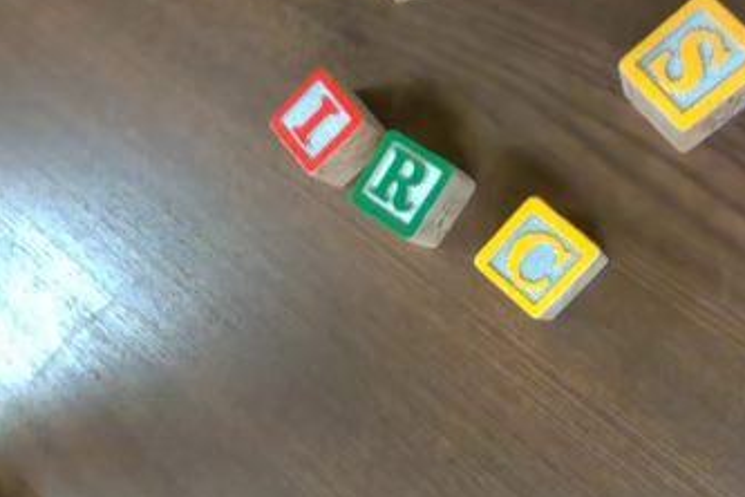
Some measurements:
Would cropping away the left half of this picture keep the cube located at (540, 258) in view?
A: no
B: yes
B: yes
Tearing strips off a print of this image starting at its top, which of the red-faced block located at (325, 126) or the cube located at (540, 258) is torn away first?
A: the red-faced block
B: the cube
A: the red-faced block
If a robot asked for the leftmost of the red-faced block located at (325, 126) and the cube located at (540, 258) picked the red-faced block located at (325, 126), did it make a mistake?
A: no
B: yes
A: no
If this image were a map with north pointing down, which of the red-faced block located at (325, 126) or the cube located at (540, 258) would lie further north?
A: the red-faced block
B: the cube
B: the cube
